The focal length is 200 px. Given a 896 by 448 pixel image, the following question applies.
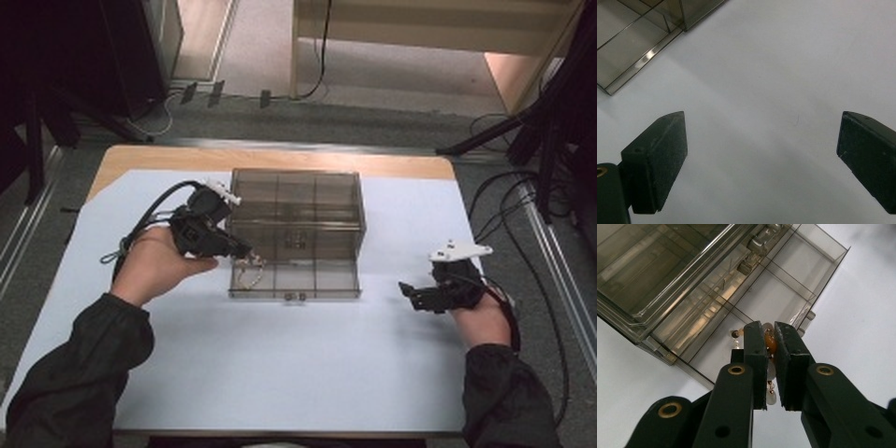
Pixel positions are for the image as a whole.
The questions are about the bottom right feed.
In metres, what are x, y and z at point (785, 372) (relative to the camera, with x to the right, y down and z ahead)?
(0.015, 0.015, 0.080)

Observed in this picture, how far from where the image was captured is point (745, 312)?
0.22m

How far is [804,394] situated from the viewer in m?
0.08

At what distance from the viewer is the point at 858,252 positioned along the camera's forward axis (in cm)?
28.2

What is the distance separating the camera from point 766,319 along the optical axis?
22.6 centimetres

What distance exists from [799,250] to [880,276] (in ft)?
0.40

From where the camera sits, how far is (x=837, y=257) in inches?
10.59

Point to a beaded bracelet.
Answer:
(771, 343)

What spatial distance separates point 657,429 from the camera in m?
0.05

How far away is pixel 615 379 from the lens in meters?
0.18

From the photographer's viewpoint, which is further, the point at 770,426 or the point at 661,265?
the point at 661,265

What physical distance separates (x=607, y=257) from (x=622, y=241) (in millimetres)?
25

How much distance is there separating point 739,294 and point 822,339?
0.11 m

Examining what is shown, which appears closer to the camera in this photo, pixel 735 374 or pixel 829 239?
pixel 735 374

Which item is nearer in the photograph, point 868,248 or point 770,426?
point 770,426

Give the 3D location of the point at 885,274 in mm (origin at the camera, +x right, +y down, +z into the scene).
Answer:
(195, -87, 281)

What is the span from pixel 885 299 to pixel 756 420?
233mm

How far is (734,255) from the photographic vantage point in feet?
0.47
